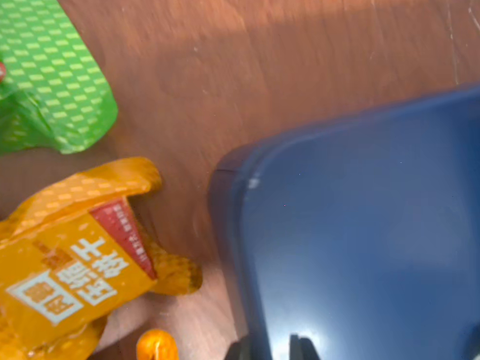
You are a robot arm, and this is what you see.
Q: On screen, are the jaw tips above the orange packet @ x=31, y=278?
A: no
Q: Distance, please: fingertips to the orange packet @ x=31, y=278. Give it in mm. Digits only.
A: 76
